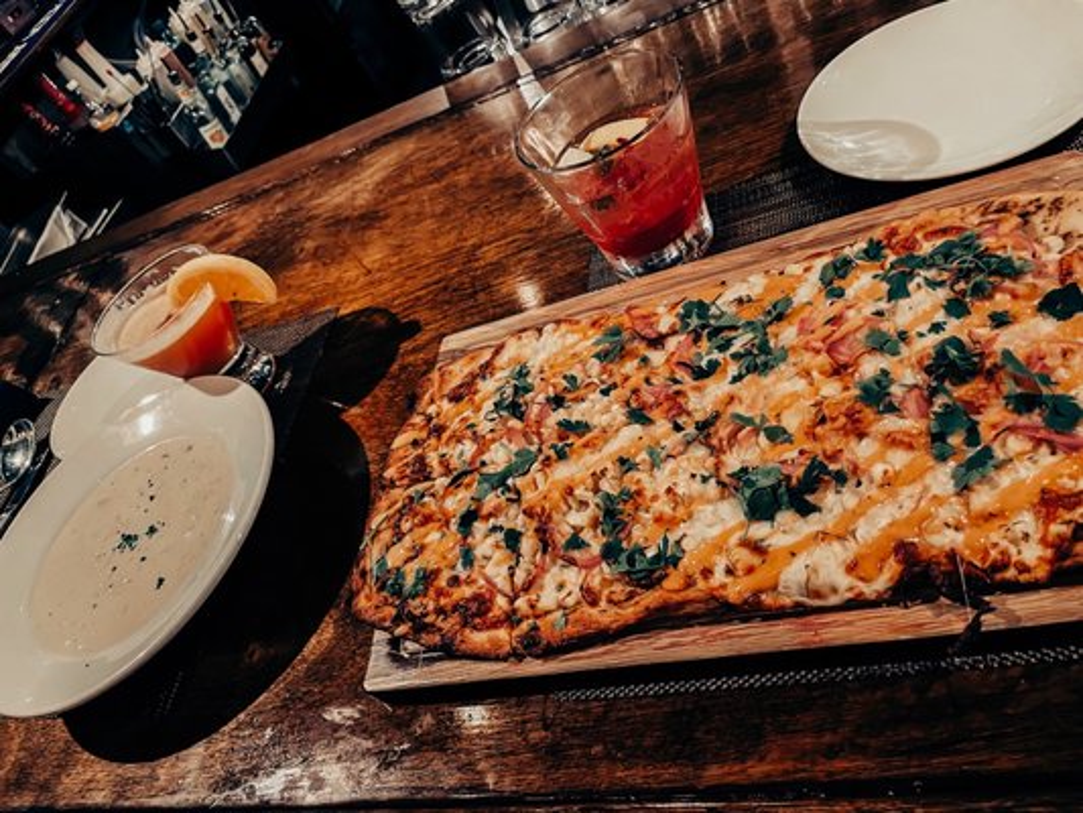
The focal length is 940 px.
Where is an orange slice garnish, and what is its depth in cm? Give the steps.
Position in the image: (222, 279)
Opposite edges: (169, 279), (277, 287)
Apparent size = sqrt((277 - 169)^2 + (287 - 279)^2) = 108 px
Real size ≈ 5.6 cm
Distance from the camera = focal length * real size / apparent size = 940 * 5.6 / 108 = 48.7 cm
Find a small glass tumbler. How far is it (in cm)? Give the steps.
Position in the image: (622, 159)
Opposite edges: (584, 66), (667, 267)
Apparent size = sqrt((667 - 584)^2 + (267 - 66)^2) = 217 px
Real size ≈ 9.7 cm
Distance from the camera = focal length * real size / apparent size = 940 * 9.7 / 217 = 42.0 cm
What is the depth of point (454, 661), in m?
0.35
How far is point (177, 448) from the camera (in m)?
0.47
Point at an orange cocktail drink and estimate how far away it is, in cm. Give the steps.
Position in the image: (185, 316)
Opposite edges: (94, 328), (273, 299)
Apparent size = sqrt((273 - 94)^2 + (328 - 299)^2) = 181 px
Real size ≈ 9.5 cm
Distance from the camera = focal length * real size / apparent size = 940 * 9.5 / 181 = 49.3 cm
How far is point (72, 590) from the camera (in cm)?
42.8
